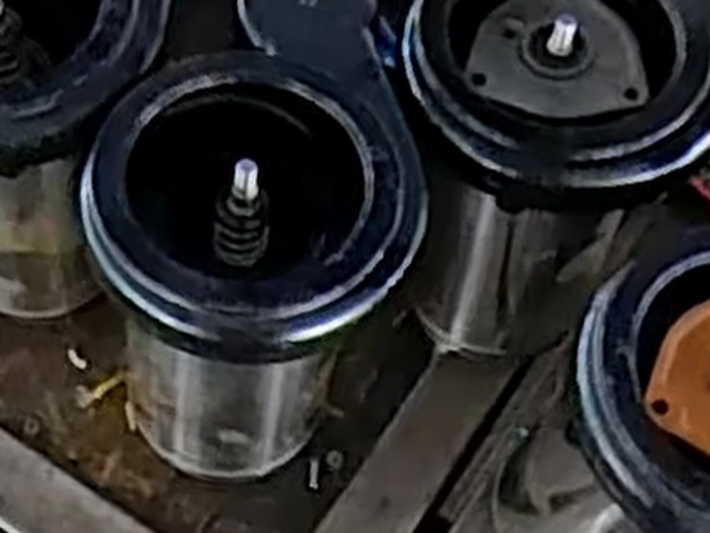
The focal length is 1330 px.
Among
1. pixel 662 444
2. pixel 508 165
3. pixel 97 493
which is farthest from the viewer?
pixel 97 493

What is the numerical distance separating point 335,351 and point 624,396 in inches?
8.87

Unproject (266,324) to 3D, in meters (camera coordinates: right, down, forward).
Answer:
(-0.030, 0.020, 0.452)

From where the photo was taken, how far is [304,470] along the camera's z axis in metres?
0.612

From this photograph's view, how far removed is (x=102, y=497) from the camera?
597 mm

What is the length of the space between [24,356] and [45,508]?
0.256ft

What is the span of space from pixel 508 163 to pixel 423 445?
0.171m

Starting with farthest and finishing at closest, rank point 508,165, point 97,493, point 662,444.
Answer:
point 97,493, point 508,165, point 662,444

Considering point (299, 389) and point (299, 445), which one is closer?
point (299, 389)

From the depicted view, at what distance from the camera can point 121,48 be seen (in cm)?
50.0

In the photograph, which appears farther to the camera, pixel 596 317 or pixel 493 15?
pixel 493 15

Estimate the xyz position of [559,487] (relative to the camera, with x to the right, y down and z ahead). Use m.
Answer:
(0.082, 0.089, 0.540)

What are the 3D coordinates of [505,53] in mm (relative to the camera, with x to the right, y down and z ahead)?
(57, -81, 522)

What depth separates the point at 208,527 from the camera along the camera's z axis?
1.957ft

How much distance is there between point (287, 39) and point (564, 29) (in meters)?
0.104

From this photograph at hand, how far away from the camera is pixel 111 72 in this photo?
0.496m

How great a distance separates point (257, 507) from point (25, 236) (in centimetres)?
16.0

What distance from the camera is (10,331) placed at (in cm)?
63.3

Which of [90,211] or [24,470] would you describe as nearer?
[90,211]

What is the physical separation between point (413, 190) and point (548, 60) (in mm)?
81

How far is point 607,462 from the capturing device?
44.2 cm

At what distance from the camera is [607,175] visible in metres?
0.496

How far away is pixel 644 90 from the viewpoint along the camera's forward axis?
51.2 cm
